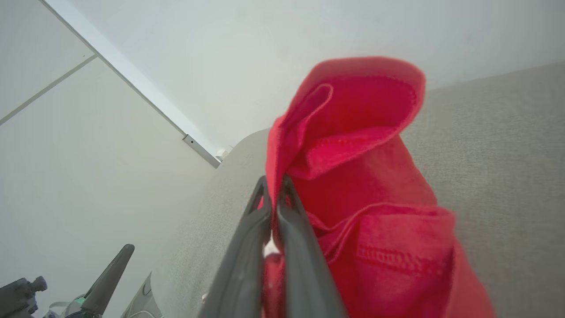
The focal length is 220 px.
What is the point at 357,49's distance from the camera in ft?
1.34
